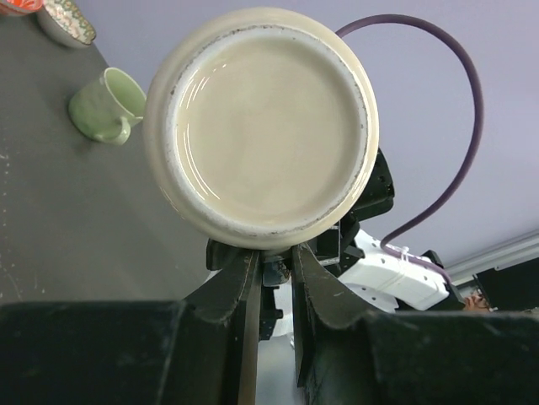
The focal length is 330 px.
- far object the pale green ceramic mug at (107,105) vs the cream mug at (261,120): The pale green ceramic mug
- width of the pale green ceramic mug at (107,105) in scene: 118 mm
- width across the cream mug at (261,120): 80 mm
